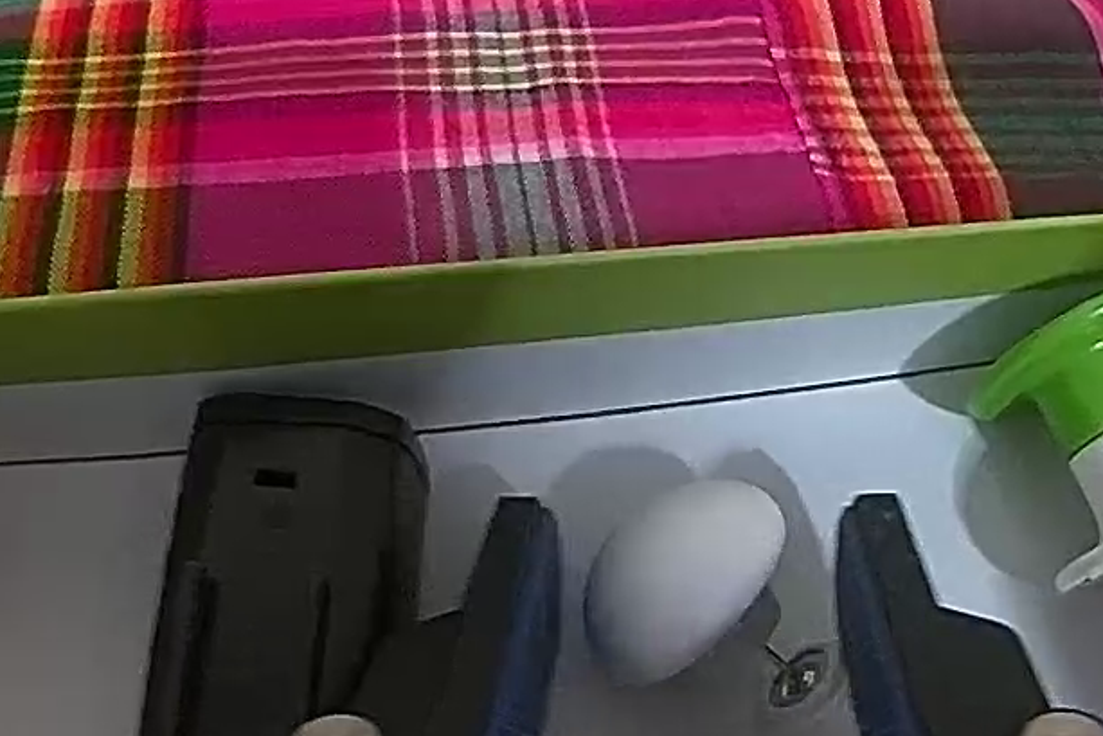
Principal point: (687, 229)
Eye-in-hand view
**Question:** Using a camera-centered coordinate system with x right, y down, z forward, where is the white egg, in cm?
**Answer:** -0.1, 3.3, 10.9

